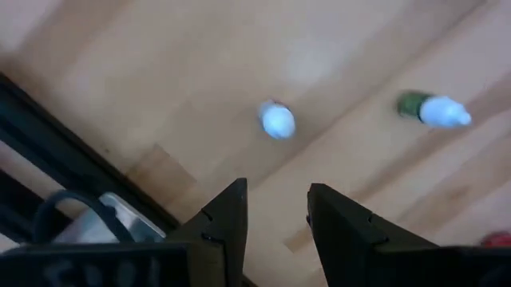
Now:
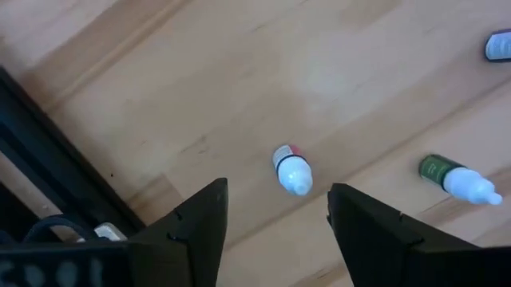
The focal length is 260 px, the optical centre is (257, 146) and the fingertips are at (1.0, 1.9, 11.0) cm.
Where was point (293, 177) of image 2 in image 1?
[276, 122]
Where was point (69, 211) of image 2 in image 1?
[73, 188]
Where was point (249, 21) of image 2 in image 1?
out of view
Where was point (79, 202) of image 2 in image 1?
[81, 178]
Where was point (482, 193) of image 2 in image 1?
[453, 114]
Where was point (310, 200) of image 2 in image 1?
[299, 151]
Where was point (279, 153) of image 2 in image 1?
[263, 106]
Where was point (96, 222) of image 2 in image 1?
[99, 193]
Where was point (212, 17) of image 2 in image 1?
out of view
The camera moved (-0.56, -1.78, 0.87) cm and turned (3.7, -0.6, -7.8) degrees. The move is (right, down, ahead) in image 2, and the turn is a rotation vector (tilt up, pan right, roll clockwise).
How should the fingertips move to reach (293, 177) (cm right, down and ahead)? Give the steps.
In image 1: (276, 122)
Lens distortion: small
Without the rotation = (276, 122) rotated by (-3.7, 0.6, 7.8) degrees = (281, 142)
Disparity in y = 142 - 177 = -35 px
Pixels from centre = 142 - 146 = -4 px
Depth = (focal length × move down - pixels from centre × move ahead) / disparity = (260 × (-1.78) - (-4) × 0.87) / (-35) = (-462.8 - (-3.48)) / (-35) = -459.32 / (-35) = 13.1 cm
Right of the camera = (x - centre x) × depth / focal length = (293 - 257) × 13.1 / 260 = 1.8 cm
Down from the camera = (y - centre y) × depth / focal length = (177 - 146) × 13.1 / 260 = 1.6 cm
From the fingertips = (right, down, depth) - fingertips = (1.8, 1.6, 13.1) - (1.0, 1.9, 11.0) = (0.8, -0.3, 2.1) cm
If I closed now, would that point be between the fingertips? no
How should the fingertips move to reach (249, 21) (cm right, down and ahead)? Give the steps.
In image 1: out of view, so can't triangulate
Estimated depth ≈ 14.6 cm
Right of the camera = (x - centre x) × depth / focal length = (249 - 257) × 14.6 / 260 = -0.4 cm
Down from the camera = (y - centre y) × depth / focal length = (21 - 146) × 14.6 / 260 = -7.0 cm
From the fingertips = (right, down, depth) - fingertips = (-0.4, -7.0, 14.6) - (1.0, 1.9, 11.0) = (-1.4, -8.9, 3.6) cm
If I closed now, would that point be between the fingertips? no
